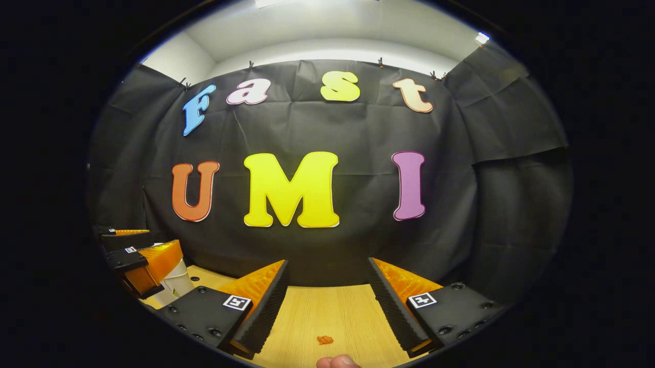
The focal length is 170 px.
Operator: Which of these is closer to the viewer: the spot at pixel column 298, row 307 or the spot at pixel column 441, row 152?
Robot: the spot at pixel column 298, row 307
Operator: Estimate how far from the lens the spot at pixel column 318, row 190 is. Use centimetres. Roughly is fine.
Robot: 56 cm
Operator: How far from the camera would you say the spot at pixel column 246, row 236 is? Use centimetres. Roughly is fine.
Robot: 55 cm
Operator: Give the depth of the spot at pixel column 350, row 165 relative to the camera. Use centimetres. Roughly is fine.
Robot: 58 cm
